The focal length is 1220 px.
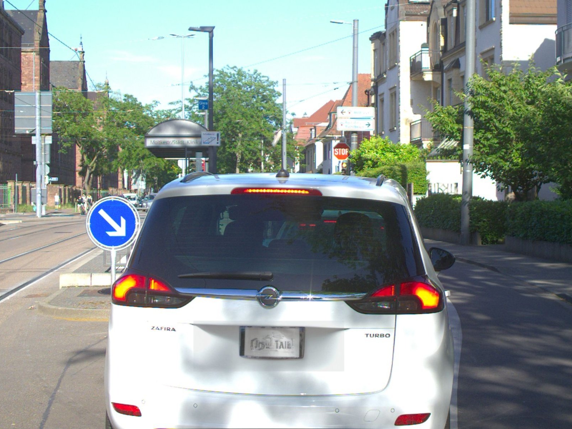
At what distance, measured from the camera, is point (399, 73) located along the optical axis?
2800 inches

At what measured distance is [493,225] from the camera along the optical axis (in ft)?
112

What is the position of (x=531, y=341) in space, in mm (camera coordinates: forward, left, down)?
(13241, -2647, 1365)

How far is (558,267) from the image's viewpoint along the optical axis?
24.9 metres

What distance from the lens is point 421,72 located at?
219ft

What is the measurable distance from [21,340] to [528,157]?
23781 millimetres

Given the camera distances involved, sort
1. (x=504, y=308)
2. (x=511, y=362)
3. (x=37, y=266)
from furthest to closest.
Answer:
(x=37, y=266) → (x=504, y=308) → (x=511, y=362)

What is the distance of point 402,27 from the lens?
69812 mm

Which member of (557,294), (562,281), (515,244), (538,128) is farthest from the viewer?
(515,244)

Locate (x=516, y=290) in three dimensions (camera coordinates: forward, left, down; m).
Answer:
(20.23, -3.79, 1.24)

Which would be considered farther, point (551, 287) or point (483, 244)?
point (483, 244)

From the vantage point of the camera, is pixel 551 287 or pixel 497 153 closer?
pixel 551 287

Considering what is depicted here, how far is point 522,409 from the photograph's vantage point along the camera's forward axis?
9.08 metres

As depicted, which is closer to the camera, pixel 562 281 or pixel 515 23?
pixel 562 281

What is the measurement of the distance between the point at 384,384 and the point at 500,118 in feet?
97.4

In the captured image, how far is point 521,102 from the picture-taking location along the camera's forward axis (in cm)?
3398

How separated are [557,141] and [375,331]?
25.3 meters

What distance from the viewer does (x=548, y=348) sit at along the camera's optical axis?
499 inches

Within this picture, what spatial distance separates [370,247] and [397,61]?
218 ft

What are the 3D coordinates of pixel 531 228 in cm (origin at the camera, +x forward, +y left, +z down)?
(2963, -591, 33)

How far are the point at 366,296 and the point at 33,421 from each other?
3.24 meters

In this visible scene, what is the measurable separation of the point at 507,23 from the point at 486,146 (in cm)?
1710

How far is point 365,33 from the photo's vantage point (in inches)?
2335
